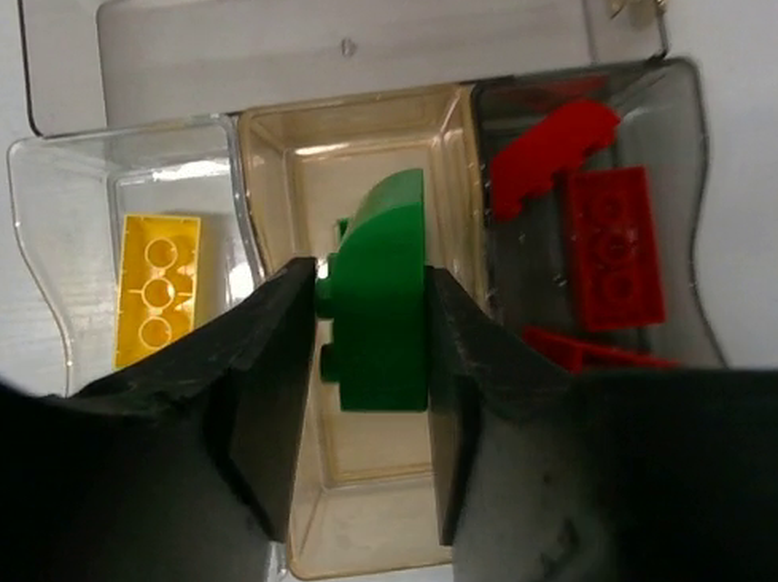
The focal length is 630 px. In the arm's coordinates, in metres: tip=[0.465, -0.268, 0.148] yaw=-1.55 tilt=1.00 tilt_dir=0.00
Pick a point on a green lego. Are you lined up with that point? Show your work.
Green lego: pixel (384, 274)
Spot straight below the gripper: (366, 277)
Error right in the image ≈ 0.004 m
Error up in the image ≈ 0.001 m
Image right, in the arm's axes = (cos(yaw), sin(yaw)) = (cos(-1.55), sin(-1.55)) = (0.021, -1.000)
Image up, in the arm's axes = (-sin(yaw), cos(yaw)) = (1.000, 0.021)
Move = error right × image right + error up × image up = 0.004 × (0.021, -1.000) + 0.001 × (1.000, 0.021) = (0.001, -0.004) m
New position = tip + move = (0.465, -0.268) + (0.001, -0.004) = (0.466, -0.272) m
Distance to move = √(0.001² + (-0.004)²) = 0.004 m
Lined up (within 0.02 m)? 0.004 < 0.02, so yes
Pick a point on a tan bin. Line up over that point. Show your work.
Tan bin: pixel (360, 481)
Spot straight below the gripper: (366, 277)
Error right in the image ≈ -0.004 m
Error up in the image ≈ -0.087 m
Image right, in the arm's axes = (cos(yaw), sin(yaw)) = (cos(-1.55), sin(-1.55)) = (0.021, -1.000)
Image up, in the arm's axes = (-sin(yaw), cos(yaw)) = (1.000, 0.021)
Move = error right × image right + error up × image up = -0.004 × (0.021, -1.000) + (-0.087) × (1.000, 0.021) = (-0.087, 0.002) m
New position = tip + move = (0.465, -0.268) + (-0.087, 0.002) = (0.378, -0.266) m
Distance to move = √((-0.087)² + 0.002²) = 0.087 m
Lined up already (within 0.02 m)? 0.087 ≥ 0.02, so no
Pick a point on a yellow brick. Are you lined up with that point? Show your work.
Yellow brick: pixel (156, 282)
Spot straight below the gripper: (366, 277)
Error right in the image ≈ -0.086 m
Error up in the image ≈ -0.002 m
Image right, in the arm's axes = (cos(yaw), sin(yaw)) = (cos(-1.55), sin(-1.55)) = (0.021, -1.000)
Image up, in the arm's axes = (-sin(yaw), cos(yaw)) = (1.000, 0.021)
Move = error right × image right + error up × image up = -0.086 × (0.021, -1.000) + (-0.002) × (1.000, 0.021) = (-0.004, 0.086) m
New position = tip + move = (0.465, -0.268) + (-0.004, 0.086) = (0.461, -0.182) m
Distance to move = √((-0.004)² + 0.086²) = 0.086 m
Lined up (within 0.02 m)? 0.086 ≥ 0.02, so no
